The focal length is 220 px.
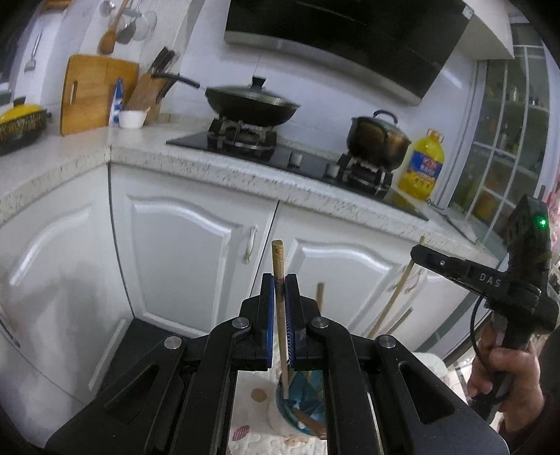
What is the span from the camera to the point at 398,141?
0.585 meters

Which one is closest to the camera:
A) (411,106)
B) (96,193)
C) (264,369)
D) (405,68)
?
(264,369)

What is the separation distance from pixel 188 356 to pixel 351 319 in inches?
27.80

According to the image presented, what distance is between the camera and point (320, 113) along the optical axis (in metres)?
0.862

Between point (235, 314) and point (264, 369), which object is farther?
point (235, 314)

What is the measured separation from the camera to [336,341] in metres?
0.068

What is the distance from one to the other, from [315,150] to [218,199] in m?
0.621

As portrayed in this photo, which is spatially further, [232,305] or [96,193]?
[232,305]

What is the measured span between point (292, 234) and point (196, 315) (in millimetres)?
449

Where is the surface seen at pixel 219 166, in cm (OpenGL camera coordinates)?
(-11.7, 11.9, -40.3)

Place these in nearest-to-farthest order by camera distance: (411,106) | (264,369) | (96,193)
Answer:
(264,369) < (96,193) < (411,106)

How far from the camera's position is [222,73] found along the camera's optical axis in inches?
30.17

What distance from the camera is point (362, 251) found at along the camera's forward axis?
0.524 meters

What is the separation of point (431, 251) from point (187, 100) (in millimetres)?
1060

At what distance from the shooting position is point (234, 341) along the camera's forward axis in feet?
0.227

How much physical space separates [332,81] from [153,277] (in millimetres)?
1033

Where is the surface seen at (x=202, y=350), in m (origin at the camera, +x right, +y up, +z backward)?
(-0.027, -0.042, -0.063)

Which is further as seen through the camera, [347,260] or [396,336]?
[396,336]

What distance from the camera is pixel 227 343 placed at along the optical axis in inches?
2.58

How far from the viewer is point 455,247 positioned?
0.489m

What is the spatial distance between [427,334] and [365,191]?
78.4 cm

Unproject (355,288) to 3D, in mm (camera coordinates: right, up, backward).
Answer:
(218, -174, -583)

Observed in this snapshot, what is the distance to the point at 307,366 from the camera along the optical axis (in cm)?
6.6
